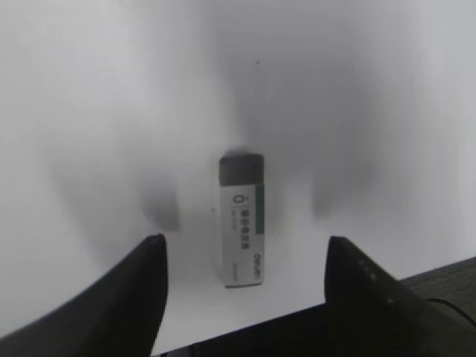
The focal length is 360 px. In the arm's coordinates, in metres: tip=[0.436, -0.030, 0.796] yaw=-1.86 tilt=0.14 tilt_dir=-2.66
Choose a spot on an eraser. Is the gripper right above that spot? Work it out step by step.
Eraser: pixel (242, 219)
Going straight down, the gripper lands at: (241, 240)
Offset right in the picture: about 0.000 m
Offset up in the picture: about 0.009 m
Picture right, in the arm's axes = (cos(yaw), sin(yaw)) = (cos(-1.86), sin(-1.86)) = (-0.285, -0.958)
Picture up, in the arm's axes = (-sin(yaw), cos(yaw)) = (0.958, -0.285)
Move = offset right * picture right + offset up * picture up = 0.000 * (-0.285, -0.958) + 0.009 * (0.958, -0.285) = (0.009, -0.003) m
New position = tip + move = (0.436, -0.030) + (0.009, -0.003) = (0.445, -0.033) m
Distance to move = sqrt(0.009^2 + (-0.003)^2) = 0.009 m
Lined up (within 0.02 m)? 0.009 < 0.02, so yes
